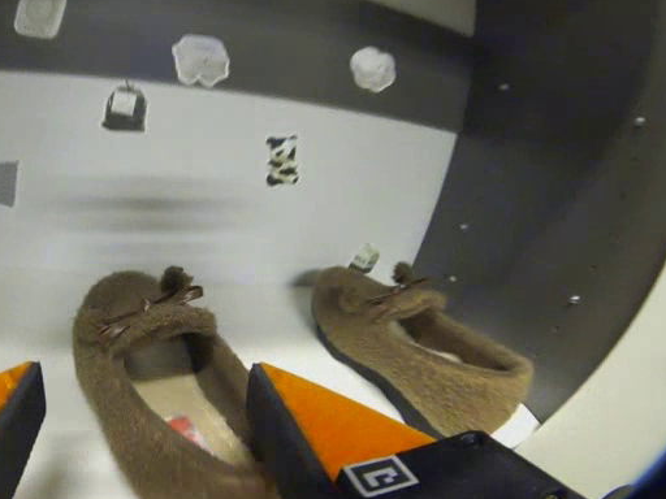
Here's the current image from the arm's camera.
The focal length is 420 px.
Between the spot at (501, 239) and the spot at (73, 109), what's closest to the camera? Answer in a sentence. In the depth comparison of the spot at (501, 239) and the spot at (73, 109), the closer one is the spot at (73, 109).
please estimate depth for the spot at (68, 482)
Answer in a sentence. From the viewpoint of this photo, the spot at (68, 482) is 15.4 centimeters away.
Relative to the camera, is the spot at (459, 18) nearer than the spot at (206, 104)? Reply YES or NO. NO
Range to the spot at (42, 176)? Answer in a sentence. Seen from the camera, the spot at (42, 176) lies at a depth of 26.6 centimeters.
